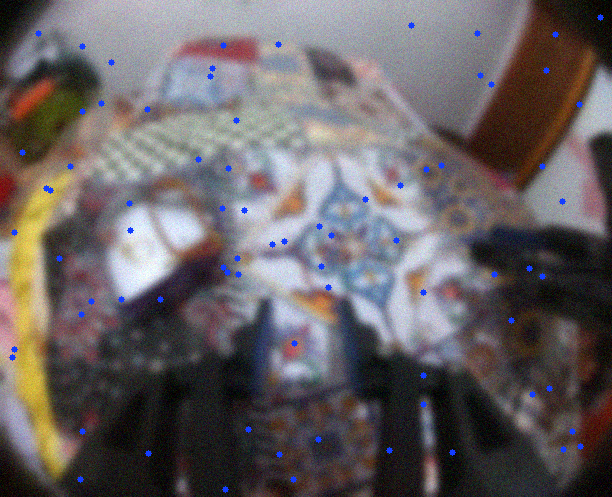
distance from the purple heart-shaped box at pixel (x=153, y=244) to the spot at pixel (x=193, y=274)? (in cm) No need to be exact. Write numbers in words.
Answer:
Four centimetres
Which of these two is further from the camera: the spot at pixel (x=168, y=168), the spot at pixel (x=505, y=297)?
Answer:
The spot at pixel (x=168, y=168)
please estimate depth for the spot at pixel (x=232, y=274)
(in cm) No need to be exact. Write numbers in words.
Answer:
Sixteen centimetres
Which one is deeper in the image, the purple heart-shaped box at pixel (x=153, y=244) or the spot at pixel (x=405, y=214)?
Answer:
The spot at pixel (x=405, y=214)
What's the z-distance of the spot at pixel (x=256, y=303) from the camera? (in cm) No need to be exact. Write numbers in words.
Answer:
Fifteen centimetres
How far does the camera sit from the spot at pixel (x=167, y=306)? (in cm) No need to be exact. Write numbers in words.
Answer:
Thirteen centimetres
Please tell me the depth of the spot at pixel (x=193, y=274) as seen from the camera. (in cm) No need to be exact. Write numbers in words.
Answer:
Fourteen centimetres
